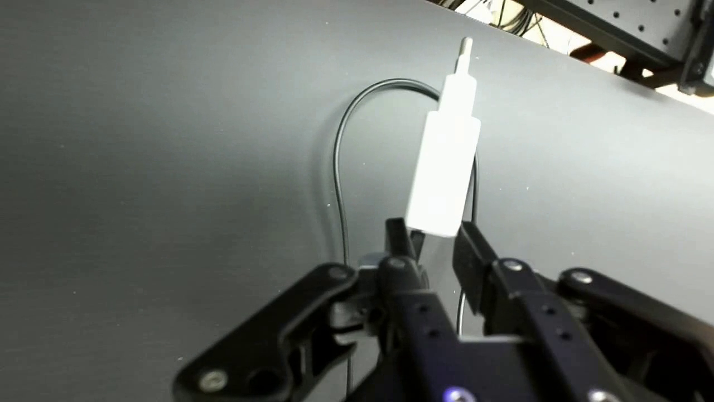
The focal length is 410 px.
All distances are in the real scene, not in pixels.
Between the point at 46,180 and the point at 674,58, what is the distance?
0.608 meters

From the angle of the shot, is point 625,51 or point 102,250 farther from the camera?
point 625,51

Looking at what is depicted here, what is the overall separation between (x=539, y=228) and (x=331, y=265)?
36.5 cm

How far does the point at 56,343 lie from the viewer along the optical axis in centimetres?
37.7

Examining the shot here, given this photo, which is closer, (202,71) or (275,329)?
(275,329)

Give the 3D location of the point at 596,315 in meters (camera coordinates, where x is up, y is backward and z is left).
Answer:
(-0.032, -0.115, -0.066)

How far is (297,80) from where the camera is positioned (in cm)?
38.2

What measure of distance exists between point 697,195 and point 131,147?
0.585m

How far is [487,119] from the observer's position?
1.344ft

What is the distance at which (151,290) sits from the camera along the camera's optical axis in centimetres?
38.4

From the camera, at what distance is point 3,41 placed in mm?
347

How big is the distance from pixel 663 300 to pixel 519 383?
492 mm

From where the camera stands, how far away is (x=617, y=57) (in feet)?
1.525

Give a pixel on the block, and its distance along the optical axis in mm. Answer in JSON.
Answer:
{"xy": [444, 168], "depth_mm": 168}

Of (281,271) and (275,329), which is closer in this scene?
(275,329)

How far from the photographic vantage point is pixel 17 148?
35.6 centimetres

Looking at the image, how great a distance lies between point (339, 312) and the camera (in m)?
0.115

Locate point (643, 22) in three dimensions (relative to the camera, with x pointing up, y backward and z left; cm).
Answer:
(17.8, -40.5, -28.1)
